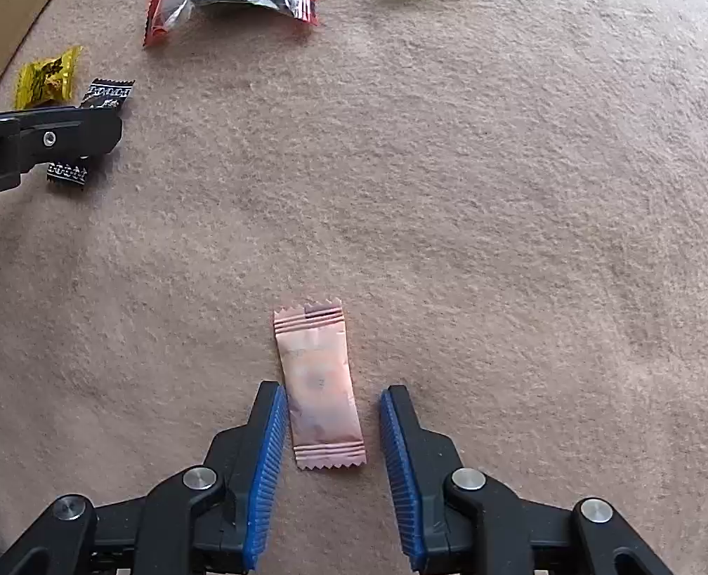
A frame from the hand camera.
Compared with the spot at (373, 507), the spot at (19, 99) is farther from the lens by 36 millimetres.
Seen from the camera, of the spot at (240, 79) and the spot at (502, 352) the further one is the spot at (240, 79).
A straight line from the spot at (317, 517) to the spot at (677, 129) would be 198 millimetres long.
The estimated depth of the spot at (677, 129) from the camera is 130 millimetres.
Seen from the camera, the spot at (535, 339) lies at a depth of 126 millimetres.
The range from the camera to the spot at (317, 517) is 123 millimetres.
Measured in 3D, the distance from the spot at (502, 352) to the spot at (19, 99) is 249 millimetres.
